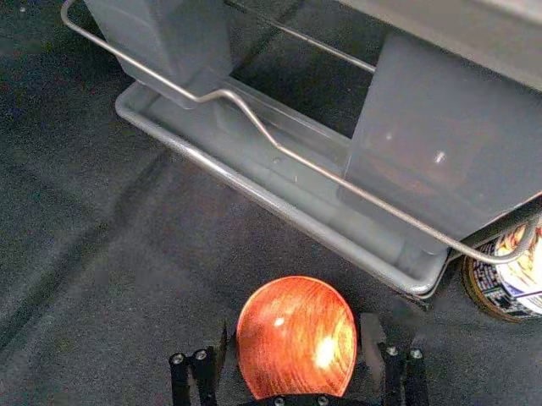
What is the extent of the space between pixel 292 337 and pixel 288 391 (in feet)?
0.083

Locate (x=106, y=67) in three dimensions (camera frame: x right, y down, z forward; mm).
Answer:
(-131, -109, 264)

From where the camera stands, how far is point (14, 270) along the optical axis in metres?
0.206

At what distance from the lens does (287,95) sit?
0.252 meters

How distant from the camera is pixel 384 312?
0.191m

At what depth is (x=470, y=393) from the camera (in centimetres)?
17.7

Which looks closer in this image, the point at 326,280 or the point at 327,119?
the point at 326,280

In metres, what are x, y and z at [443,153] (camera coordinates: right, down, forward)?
(0.054, -0.016, 0.103)

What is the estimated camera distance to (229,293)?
198 mm

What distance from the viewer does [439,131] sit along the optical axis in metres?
0.097

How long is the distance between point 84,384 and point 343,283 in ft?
0.517

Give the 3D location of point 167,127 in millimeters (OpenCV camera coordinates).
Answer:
(-71, -53, 230)

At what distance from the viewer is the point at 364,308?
192 mm

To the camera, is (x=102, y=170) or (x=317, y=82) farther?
(x=317, y=82)

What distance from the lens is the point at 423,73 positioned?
0.085 metres

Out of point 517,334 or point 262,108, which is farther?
point 262,108

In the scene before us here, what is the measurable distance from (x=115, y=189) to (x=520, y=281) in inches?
9.10

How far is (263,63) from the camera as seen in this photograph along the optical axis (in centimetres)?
26.4

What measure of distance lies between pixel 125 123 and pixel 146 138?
22 mm

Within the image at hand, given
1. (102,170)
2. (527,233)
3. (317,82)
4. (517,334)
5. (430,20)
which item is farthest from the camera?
(317,82)

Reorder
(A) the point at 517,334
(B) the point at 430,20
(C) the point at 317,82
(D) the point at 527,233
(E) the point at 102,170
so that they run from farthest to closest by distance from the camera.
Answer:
(C) the point at 317,82, (E) the point at 102,170, (A) the point at 517,334, (D) the point at 527,233, (B) the point at 430,20

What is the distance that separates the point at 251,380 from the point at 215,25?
0.180 meters

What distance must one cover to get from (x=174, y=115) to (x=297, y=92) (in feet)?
0.306
